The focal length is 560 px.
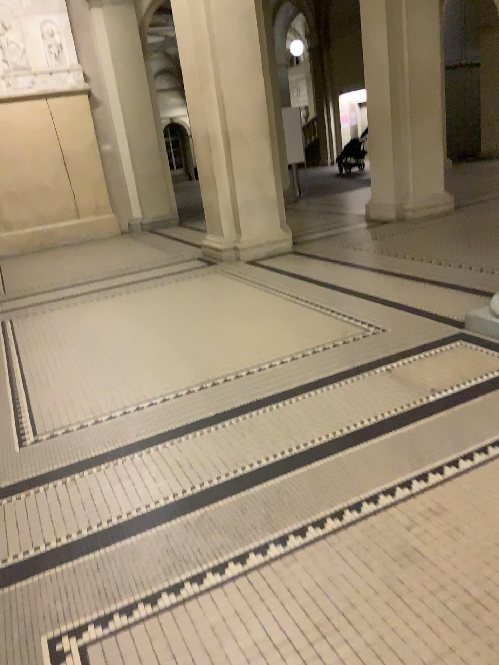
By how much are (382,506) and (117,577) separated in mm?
986

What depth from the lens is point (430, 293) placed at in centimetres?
454

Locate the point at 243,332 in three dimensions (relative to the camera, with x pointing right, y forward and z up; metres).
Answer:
(-0.04, 4.22, 0.00)

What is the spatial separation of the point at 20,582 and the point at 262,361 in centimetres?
202

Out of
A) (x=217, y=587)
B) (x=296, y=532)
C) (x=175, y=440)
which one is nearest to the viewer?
(x=217, y=587)

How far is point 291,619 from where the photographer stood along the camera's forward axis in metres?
1.68

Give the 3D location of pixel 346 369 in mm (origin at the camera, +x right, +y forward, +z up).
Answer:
(577, 3337, -221)

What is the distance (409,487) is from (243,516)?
2.14 ft

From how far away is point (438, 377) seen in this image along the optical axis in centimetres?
306

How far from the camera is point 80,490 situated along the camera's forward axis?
249cm

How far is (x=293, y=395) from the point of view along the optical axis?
122 inches

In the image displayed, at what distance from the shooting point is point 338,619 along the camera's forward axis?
1.65 m

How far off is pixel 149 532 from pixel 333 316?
100.0 inches

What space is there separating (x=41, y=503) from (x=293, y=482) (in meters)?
1.10

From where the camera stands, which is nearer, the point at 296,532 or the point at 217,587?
the point at 217,587

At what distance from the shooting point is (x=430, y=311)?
4135mm

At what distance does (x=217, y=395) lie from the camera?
10.6 ft

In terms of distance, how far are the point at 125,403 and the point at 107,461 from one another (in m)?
0.66

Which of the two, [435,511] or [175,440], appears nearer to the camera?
[435,511]

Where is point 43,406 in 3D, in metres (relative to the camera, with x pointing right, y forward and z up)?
(-1.26, 3.44, -0.45)

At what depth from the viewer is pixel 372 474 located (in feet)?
7.55

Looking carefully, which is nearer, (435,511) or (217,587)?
(217,587)

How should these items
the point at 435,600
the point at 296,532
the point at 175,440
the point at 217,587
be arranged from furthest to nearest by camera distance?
the point at 175,440 > the point at 296,532 > the point at 217,587 > the point at 435,600
